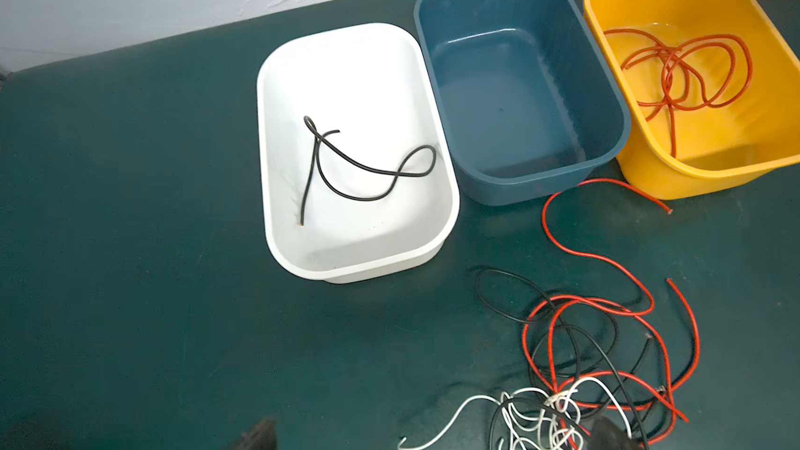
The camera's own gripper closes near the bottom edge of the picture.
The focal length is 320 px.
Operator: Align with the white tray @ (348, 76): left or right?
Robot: Left.
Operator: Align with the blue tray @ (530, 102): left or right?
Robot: Right.
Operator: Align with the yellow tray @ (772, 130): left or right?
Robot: Right.
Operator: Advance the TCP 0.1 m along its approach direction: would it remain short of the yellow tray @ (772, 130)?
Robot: Yes.
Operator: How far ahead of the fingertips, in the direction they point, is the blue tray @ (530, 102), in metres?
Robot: 0.342 m.
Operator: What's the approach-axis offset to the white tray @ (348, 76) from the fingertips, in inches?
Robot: 13.9 in.
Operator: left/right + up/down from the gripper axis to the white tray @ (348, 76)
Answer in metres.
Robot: 0.088 m left, 0.099 m up.
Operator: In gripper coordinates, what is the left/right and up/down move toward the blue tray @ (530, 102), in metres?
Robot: 0.122 m right, 0.075 m up.
